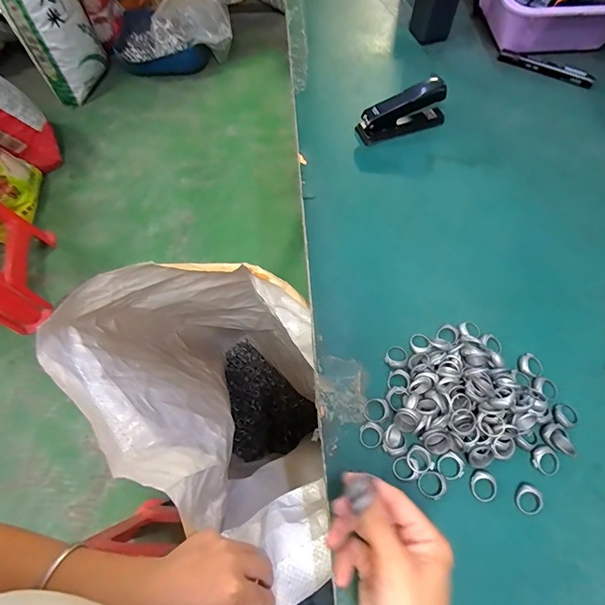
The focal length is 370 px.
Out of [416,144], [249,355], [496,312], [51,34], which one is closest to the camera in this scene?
[496,312]

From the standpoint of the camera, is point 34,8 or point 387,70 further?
point 34,8

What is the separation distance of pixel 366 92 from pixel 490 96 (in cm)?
18.5

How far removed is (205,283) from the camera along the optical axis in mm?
543

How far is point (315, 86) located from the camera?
58.5 centimetres

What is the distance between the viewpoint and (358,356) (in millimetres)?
389

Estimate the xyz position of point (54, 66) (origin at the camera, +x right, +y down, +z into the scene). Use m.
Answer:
(-1.109, -1.056, 1.660)

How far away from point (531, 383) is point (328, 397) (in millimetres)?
204

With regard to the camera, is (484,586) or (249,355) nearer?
(484,586)

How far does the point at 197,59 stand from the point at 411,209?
1747 mm

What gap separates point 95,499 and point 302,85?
1.117 meters

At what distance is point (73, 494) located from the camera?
1.015 meters

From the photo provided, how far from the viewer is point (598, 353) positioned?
15.24 inches

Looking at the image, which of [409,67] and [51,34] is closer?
[409,67]

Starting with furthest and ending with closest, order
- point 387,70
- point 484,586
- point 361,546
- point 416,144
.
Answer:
1. point 387,70
2. point 416,144
3. point 484,586
4. point 361,546

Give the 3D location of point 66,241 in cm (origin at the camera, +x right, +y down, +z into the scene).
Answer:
(-90.2, -23.2, 141.7)

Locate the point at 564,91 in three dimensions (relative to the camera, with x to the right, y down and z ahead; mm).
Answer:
(404, -325, 572)

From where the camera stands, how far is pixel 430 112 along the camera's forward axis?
0.537 metres

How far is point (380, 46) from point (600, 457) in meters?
0.663

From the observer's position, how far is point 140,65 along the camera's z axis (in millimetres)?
1726

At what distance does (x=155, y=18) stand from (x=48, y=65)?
0.524m

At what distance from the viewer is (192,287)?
545mm

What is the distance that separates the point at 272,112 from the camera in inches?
68.55
